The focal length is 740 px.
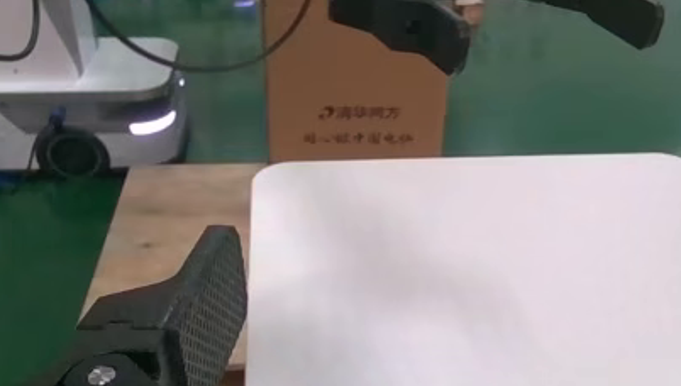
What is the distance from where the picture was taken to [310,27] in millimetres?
1564

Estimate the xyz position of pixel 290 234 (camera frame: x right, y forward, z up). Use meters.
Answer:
(-0.052, 0.829, -0.046)

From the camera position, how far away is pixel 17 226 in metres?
2.26

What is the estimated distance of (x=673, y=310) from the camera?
68.8 centimetres

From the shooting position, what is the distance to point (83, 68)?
2.42m

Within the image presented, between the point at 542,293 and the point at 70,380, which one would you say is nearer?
the point at 70,380

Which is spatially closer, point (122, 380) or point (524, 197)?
point (122, 380)

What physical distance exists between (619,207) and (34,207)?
1.95 m

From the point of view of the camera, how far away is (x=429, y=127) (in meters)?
1.71

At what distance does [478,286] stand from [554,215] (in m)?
0.16

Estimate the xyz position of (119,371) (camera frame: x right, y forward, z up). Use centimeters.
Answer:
(-2.9, 10.4, -2.4)

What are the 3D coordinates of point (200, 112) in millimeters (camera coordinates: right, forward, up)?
(-500, 2805, 294)

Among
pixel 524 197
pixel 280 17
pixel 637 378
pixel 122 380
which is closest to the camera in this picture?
pixel 122 380

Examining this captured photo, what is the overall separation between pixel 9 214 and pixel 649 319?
6.775ft

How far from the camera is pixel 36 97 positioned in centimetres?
236.0

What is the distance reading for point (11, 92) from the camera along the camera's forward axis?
2343 millimetres

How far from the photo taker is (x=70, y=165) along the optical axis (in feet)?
8.02

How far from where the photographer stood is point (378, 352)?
66.7 cm

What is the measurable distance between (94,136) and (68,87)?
0.16m

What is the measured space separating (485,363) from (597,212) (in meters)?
0.28

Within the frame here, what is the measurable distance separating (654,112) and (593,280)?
2257 mm

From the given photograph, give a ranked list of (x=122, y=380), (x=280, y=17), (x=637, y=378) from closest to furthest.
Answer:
(x=122, y=380) → (x=637, y=378) → (x=280, y=17)

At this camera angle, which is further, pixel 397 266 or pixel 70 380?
pixel 397 266
